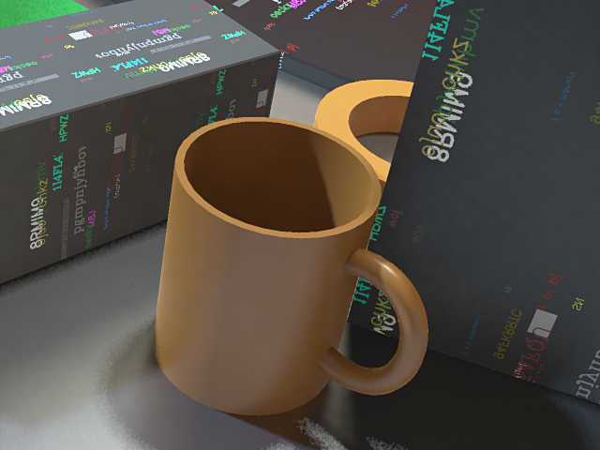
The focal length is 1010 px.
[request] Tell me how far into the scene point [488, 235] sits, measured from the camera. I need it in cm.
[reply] around 39.4 centimetres
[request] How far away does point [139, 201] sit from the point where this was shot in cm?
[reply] around 45.1 centimetres
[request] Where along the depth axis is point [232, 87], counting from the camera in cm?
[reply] around 45.3 centimetres
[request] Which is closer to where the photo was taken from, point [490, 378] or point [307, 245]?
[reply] point [307, 245]
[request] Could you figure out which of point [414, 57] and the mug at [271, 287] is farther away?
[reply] point [414, 57]
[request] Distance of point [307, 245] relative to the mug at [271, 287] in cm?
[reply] around 2.1 centimetres
